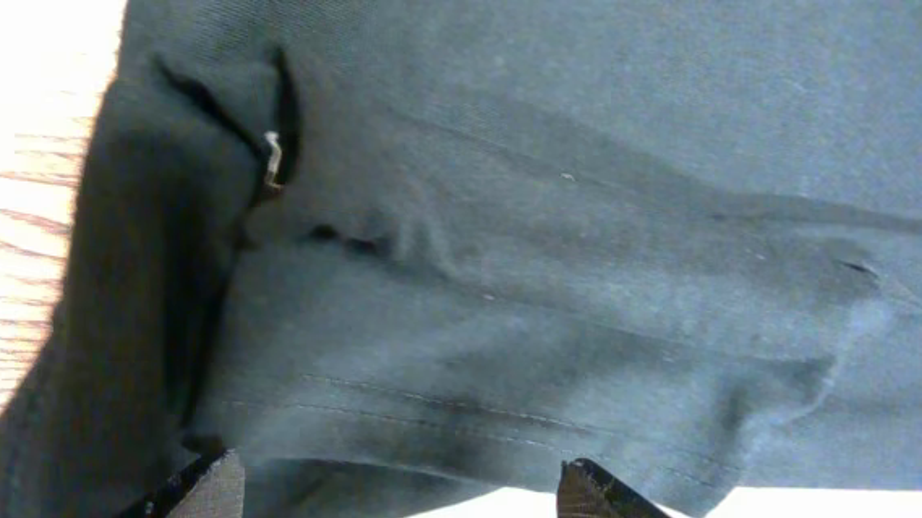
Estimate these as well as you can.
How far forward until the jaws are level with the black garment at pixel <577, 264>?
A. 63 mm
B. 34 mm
A
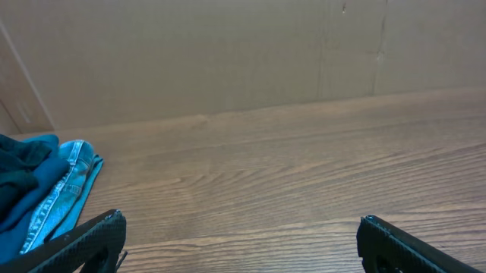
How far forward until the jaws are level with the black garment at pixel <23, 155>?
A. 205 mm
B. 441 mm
A
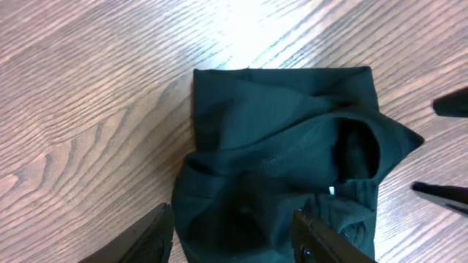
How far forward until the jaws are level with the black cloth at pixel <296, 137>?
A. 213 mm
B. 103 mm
B
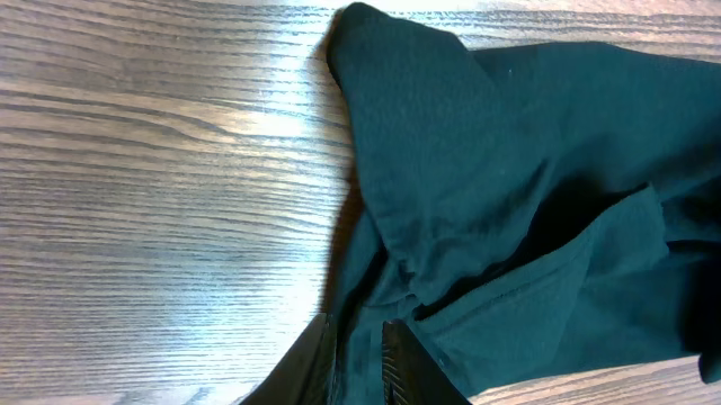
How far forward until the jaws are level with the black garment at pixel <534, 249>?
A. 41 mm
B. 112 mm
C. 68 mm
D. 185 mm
B
